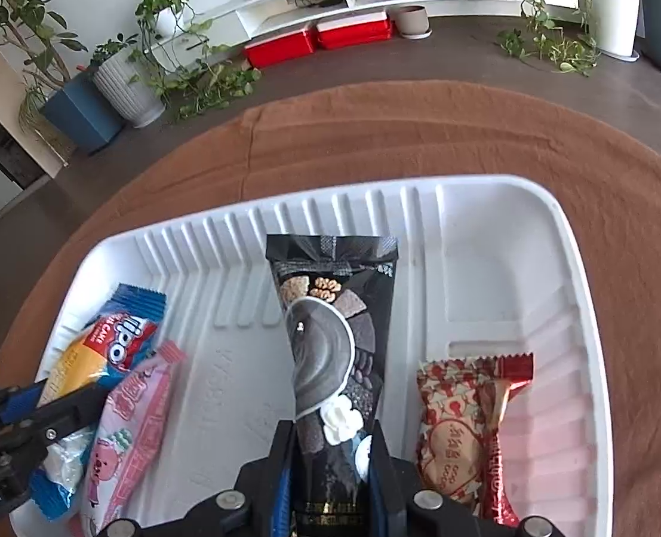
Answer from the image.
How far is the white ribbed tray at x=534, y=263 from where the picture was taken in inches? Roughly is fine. Roughly 5 inches from the viewpoint.
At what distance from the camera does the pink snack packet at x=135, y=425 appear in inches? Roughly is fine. 5 inches.
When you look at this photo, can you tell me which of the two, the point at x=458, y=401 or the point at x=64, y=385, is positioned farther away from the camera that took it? That would be the point at x=64, y=385.
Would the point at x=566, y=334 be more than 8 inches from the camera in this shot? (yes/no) no
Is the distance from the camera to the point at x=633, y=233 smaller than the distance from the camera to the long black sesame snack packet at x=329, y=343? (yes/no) no
